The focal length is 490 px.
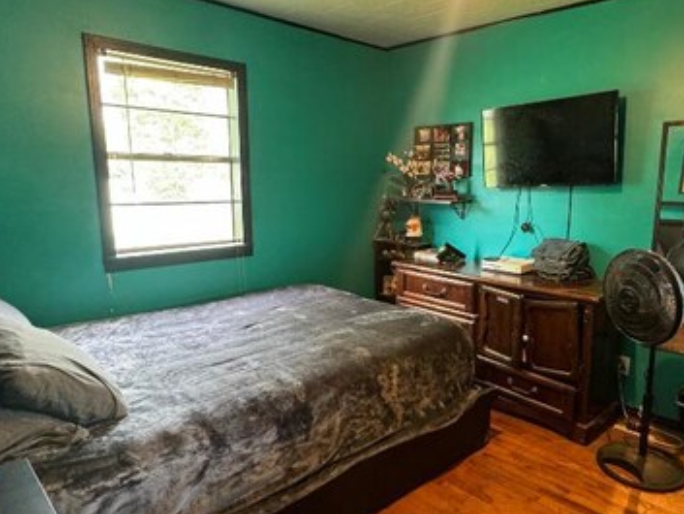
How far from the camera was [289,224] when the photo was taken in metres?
3.97

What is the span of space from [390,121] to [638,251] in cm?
270

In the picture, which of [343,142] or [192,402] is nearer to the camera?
[192,402]

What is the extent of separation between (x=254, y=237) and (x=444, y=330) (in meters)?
1.78

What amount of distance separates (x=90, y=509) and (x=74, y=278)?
1906 mm

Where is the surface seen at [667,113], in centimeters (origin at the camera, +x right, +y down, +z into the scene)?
(193, -85, 267)

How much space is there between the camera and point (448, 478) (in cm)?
243

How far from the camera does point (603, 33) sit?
115 inches

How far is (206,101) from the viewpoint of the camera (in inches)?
141

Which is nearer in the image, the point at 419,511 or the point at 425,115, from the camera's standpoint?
the point at 419,511

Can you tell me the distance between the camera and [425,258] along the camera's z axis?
12.5 feet

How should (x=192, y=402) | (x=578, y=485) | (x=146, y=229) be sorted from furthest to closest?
(x=146, y=229)
(x=578, y=485)
(x=192, y=402)

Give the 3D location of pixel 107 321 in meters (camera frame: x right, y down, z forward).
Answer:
(-1.29, 0.37, 3.02)

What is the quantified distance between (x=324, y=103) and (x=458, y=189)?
4.18 feet

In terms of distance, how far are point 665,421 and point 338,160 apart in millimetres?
3079

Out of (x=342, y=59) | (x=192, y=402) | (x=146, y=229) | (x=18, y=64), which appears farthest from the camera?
(x=342, y=59)

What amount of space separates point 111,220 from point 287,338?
4.69 feet

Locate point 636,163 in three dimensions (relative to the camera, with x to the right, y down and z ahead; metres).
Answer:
(1.83, -0.58, 2.82)

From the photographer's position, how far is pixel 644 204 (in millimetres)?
2794

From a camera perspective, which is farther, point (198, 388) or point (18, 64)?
point (18, 64)

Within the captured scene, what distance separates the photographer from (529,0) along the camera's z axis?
3.06 m

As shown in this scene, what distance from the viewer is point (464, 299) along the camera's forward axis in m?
3.29

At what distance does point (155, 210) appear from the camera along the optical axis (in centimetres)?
348
